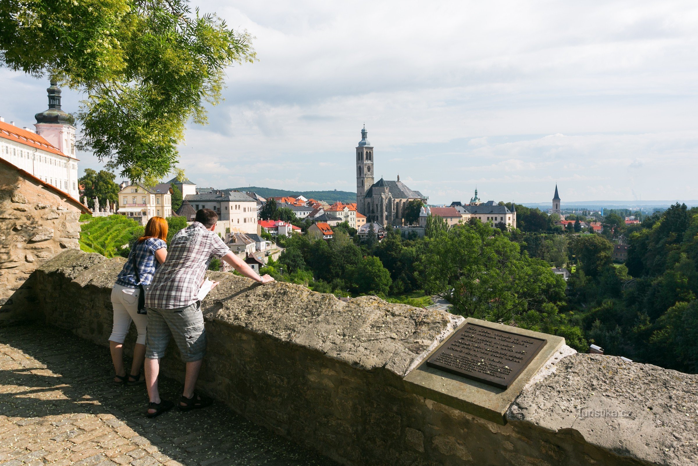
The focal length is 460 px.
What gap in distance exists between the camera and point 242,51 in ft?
25.8

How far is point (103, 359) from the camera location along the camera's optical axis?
4.66m

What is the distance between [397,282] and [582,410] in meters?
58.1

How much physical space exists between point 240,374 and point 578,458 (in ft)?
7.83

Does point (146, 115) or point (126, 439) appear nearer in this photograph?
point (126, 439)

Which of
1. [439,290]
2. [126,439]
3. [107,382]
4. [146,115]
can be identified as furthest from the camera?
[439,290]

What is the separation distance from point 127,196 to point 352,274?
109 feet

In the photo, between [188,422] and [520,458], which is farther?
[188,422]

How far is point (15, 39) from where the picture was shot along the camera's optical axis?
521 cm

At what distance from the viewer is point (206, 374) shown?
3.80 m

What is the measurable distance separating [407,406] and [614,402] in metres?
1.05

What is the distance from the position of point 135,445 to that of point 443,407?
2049 millimetres

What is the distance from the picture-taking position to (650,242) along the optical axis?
55625 mm

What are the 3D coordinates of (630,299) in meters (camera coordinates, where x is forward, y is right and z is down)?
(41.19, 25.32, 5.96)

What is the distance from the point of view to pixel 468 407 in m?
2.34

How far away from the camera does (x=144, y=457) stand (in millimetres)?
2877

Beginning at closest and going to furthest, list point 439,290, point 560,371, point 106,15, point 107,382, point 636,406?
point 636,406 → point 560,371 → point 107,382 → point 106,15 → point 439,290

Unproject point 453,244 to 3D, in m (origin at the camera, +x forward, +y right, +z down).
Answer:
(21.50, 4.90, 0.54)

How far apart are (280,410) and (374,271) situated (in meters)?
53.6

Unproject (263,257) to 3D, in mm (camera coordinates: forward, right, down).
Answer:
(62156, -11602, 3261)

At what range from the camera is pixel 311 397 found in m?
3.08

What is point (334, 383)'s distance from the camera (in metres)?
2.94

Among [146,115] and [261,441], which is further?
[146,115]
